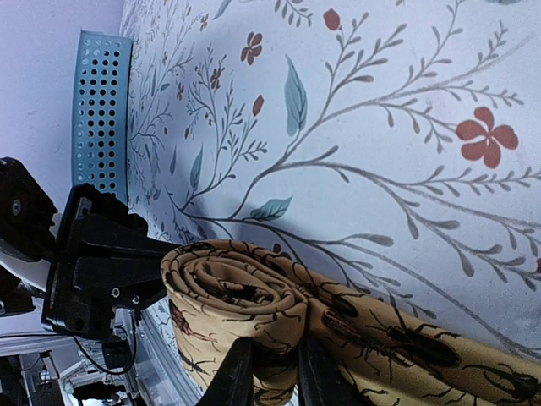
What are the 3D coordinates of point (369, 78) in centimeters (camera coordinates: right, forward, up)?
(2.8, 7.6, 3.6)

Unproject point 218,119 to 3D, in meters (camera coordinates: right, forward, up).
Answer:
(-0.029, 0.148, 0.043)

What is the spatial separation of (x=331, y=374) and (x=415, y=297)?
0.031 m

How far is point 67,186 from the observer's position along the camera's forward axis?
1.872 ft

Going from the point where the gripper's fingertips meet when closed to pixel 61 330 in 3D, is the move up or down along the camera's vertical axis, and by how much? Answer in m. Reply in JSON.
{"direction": "down", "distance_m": 0.024}

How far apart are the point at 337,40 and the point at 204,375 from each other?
0.132 m

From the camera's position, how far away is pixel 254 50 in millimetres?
119

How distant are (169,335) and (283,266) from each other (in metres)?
0.242

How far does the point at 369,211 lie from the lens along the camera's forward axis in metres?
0.081

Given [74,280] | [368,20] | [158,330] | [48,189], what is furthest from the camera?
[48,189]

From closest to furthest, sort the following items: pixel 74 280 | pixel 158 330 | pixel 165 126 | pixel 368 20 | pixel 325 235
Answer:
pixel 368 20 → pixel 325 235 → pixel 74 280 → pixel 165 126 → pixel 158 330

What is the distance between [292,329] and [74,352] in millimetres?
1348

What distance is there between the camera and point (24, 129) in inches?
18.69

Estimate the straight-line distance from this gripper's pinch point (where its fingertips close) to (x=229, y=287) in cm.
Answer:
2.8

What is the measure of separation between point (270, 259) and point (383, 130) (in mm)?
66

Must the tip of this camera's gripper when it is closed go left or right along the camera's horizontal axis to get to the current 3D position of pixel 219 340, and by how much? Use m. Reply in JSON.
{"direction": "left", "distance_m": 0.020}

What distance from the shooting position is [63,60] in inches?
19.42

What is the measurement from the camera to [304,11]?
9.2 centimetres

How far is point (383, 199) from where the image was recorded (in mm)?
77

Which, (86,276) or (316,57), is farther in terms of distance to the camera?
(86,276)

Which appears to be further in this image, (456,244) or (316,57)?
(316,57)

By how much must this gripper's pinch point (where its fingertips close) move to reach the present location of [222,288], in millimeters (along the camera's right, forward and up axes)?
(-19, 4, 22)

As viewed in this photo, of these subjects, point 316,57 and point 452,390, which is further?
point 316,57

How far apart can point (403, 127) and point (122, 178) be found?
0.398m

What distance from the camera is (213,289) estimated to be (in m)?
0.097

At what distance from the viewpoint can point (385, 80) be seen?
0.072m

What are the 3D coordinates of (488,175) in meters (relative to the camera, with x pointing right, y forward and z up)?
(0.049, 0.053, 0.006)
